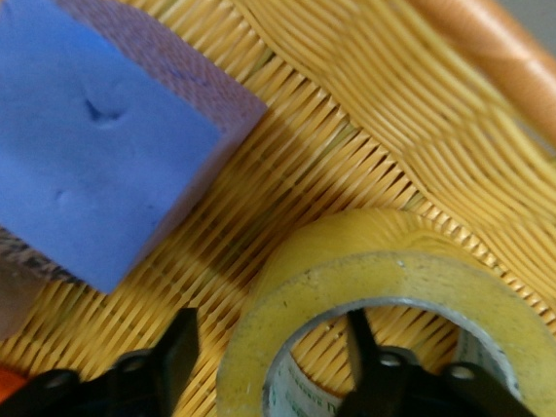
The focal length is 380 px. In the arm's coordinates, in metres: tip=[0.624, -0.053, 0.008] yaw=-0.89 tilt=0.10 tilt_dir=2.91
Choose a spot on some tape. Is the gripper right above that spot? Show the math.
Tape: at (305, 285)
Where the gripper would land: (272, 322)
Gap right in the image ≈ 0.017 m
Gap up in the image ≈ 0.040 m
Image right, in the arm's axes = (cos(yaw), sin(yaw)) = (cos(-0.89), sin(-0.89)) = (0.629, -0.777)
Image up, in the arm's axes = (-sin(yaw), cos(yaw)) = (0.777, 0.629)
Move = gap right × image right + gap up × image up = 0.017 × (0.629, -0.777) + 0.040 × (0.777, 0.629) = (0.042, 0.012) m
Goal = tip + move = (0.624, -0.053) + (0.042, 0.012) = (0.666, -0.041) m
Length of the move = √(0.042² + 0.012²) = 0.044 m
Lined up (within 0.02 m)? 0.044 ≥ 0.02, so no
